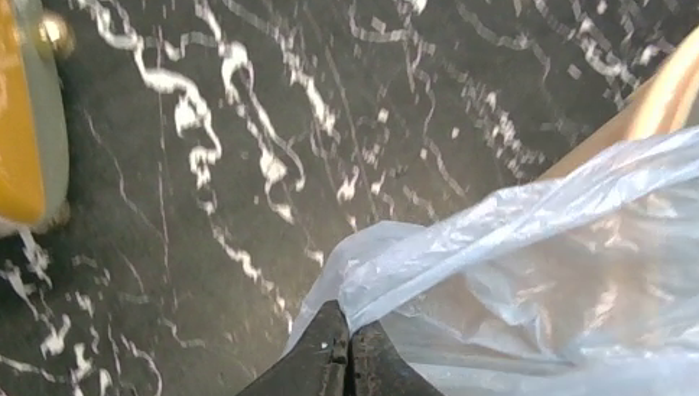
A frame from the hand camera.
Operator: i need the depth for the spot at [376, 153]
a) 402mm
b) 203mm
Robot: a) 402mm
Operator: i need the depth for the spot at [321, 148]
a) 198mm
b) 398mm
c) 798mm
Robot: b) 398mm
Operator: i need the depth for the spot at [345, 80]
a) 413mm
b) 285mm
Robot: a) 413mm
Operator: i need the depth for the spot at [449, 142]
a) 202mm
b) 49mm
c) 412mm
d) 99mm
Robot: c) 412mm
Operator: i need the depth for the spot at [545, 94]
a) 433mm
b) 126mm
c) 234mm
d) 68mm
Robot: a) 433mm
